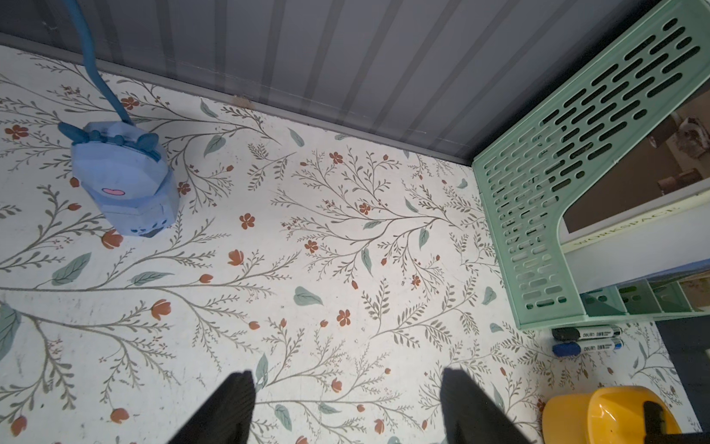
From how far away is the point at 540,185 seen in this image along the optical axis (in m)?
0.384

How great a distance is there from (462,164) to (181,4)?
424mm

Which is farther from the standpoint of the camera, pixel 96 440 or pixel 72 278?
pixel 72 278

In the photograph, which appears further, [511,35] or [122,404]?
[511,35]

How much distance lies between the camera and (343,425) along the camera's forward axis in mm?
265

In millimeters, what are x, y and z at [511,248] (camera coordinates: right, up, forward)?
(218, -35, 415)

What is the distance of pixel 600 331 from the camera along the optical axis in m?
0.438

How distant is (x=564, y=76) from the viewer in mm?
385

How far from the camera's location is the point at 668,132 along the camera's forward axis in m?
0.278

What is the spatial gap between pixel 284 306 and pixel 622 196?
35.9cm

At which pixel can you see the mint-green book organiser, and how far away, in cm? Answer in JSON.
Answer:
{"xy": [534, 196], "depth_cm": 39.0}

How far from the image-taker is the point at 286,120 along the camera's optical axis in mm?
371

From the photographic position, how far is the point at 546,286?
1.206ft

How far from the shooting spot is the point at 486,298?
1.293 ft

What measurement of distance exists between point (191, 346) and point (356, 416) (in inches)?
6.36

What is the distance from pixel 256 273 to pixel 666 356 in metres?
0.671

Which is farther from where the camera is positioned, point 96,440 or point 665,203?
point 665,203

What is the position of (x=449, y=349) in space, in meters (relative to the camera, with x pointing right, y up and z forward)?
(0.109, -0.139, 0.341)
